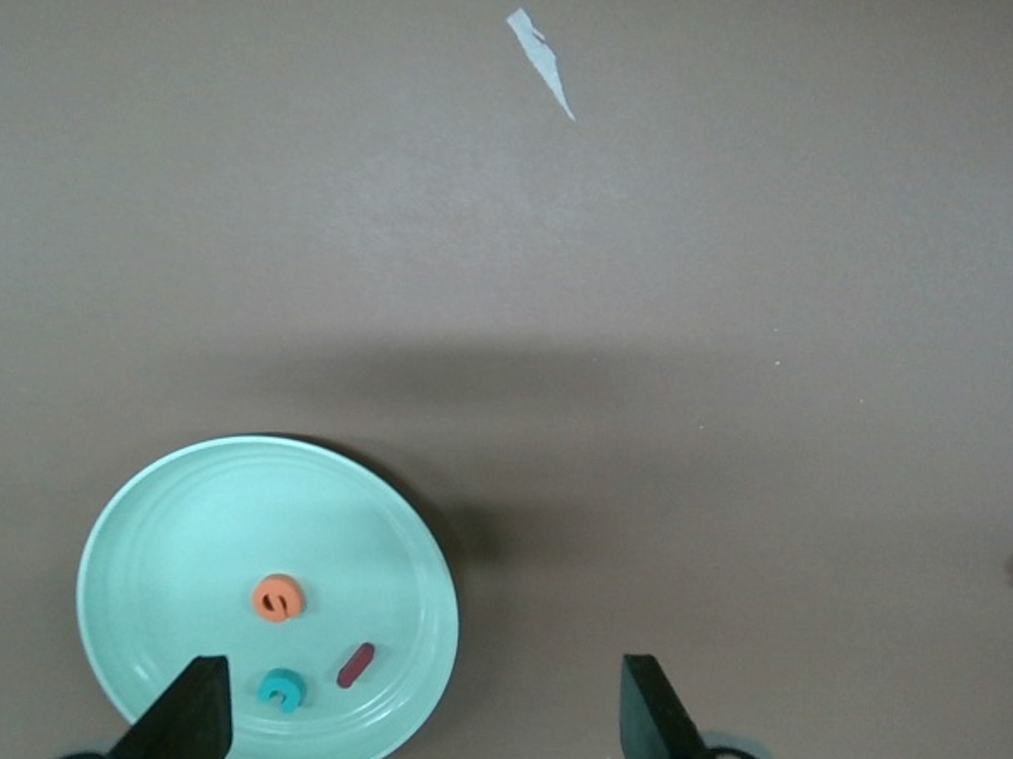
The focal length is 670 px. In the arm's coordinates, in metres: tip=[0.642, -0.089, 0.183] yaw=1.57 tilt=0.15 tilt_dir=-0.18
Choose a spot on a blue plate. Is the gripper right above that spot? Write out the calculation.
Blue plate: at (230, 513)
Spot straight below the gripper: (459, 452)
Error right in the image ≈ -0.122 m
Error up in the image ≈ -0.031 m
Image right, in the arm's axes = (cos(yaw), sin(yaw)) = (cos(1.57), sin(1.57)) = (0.001, 1.000)
Image up, in the arm's axes = (-sin(yaw), cos(yaw)) = (-1.000, 0.001)
Move = error right × image right + error up × image up = -0.122 × (0.001, 1.000) + (-0.031) × (-1.000, 0.001) = (0.031, -0.122) m
New position = tip + move = (0.642, -0.089) + (0.031, -0.122) = (0.673, -0.211) m
Length of the move = √(0.031² + (-0.122)²) = 0.126 m
Lined up (within 0.02 m)? 0.126 ≥ 0.02, so no
